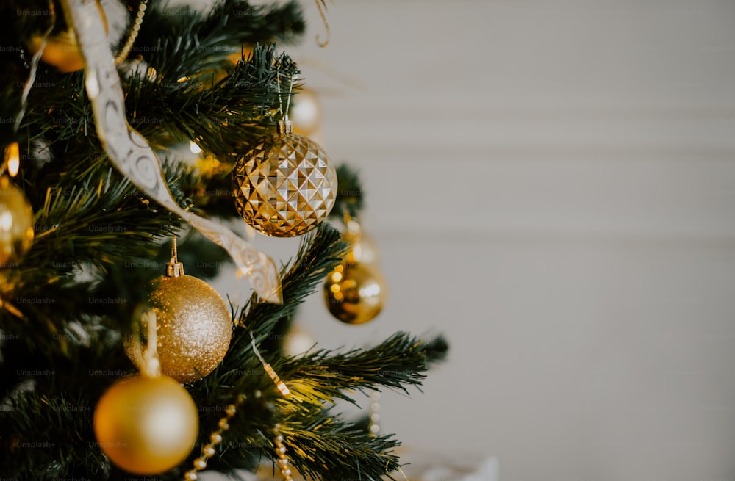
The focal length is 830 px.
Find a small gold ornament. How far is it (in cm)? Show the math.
Position in the image: (187, 324)
Edges: (175, 242), (194, 380)
Apparent size = sqrt((194 - 175)^2 + (380 - 242)^2) = 139 px
True size: about 8.0 cm
Distance from the camera = focal length * true size / apparent size = 830 * 8.0 / 139 = 47.8 cm
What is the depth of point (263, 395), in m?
0.394
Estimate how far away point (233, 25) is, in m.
0.528
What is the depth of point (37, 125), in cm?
48.5
